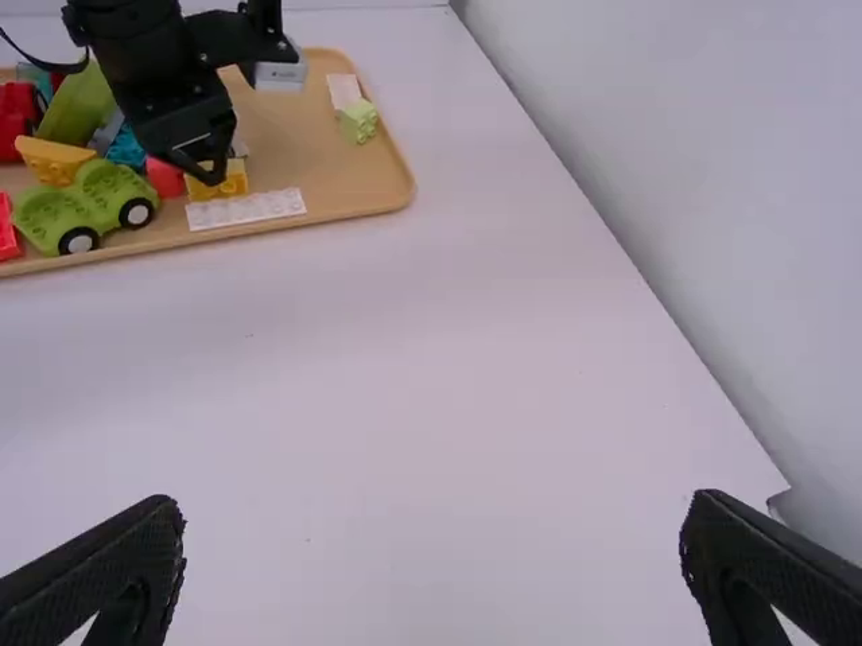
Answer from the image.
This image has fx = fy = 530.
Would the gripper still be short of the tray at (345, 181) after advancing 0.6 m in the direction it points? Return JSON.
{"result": false}

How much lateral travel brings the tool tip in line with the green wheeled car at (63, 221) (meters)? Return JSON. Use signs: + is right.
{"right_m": -0.276}

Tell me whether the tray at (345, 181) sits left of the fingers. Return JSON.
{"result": true}

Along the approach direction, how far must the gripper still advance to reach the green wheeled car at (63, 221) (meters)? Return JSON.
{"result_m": 0.314}

